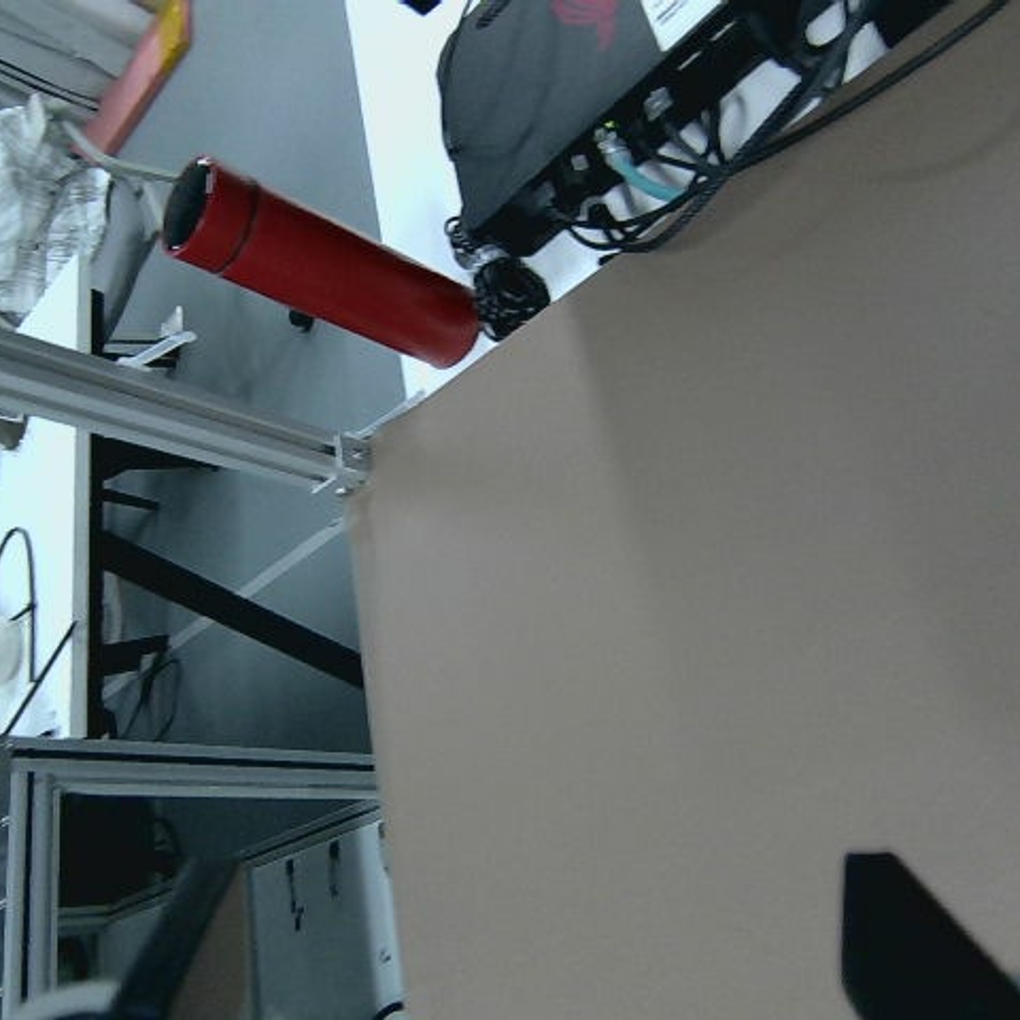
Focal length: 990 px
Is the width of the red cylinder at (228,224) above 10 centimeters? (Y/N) N
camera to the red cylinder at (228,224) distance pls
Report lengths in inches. 24.7 inches
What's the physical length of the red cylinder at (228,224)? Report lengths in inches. 9.3 inches
